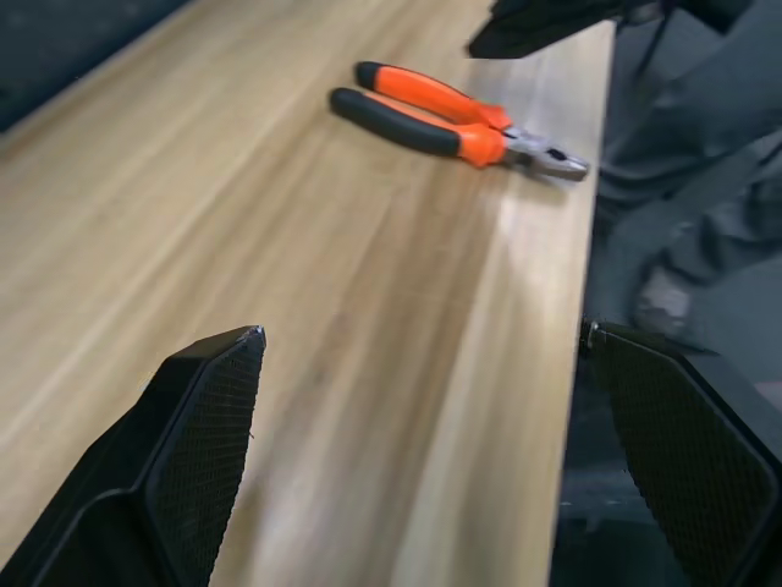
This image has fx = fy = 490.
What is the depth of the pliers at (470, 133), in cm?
31.2
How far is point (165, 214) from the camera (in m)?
0.24
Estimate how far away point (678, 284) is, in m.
1.08
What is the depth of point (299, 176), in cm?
26.8
